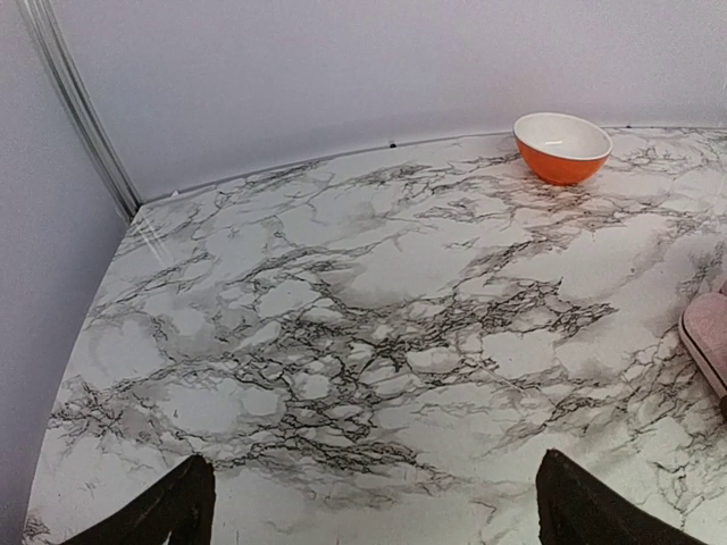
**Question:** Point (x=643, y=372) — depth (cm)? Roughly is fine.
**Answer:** 24 cm

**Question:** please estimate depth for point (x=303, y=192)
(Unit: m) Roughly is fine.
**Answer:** 0.46 m

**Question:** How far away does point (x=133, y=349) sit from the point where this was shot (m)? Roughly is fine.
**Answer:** 0.33 m

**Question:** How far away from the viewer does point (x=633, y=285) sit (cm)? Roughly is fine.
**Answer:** 29 cm

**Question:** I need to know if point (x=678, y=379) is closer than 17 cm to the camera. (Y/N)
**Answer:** N

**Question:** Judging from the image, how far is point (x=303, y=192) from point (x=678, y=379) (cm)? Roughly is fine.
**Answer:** 44 cm

